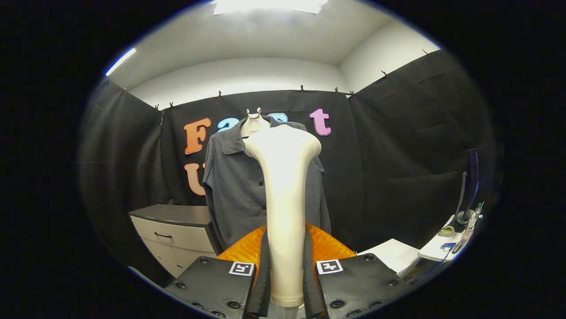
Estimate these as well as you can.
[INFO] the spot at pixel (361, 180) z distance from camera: 1281 millimetres
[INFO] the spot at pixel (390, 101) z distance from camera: 883 millimetres
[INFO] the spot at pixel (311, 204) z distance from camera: 508 millimetres
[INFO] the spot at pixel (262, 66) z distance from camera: 1454 millimetres
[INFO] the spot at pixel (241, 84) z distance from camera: 1354 millimetres
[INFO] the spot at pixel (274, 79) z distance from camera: 1448 millimetres
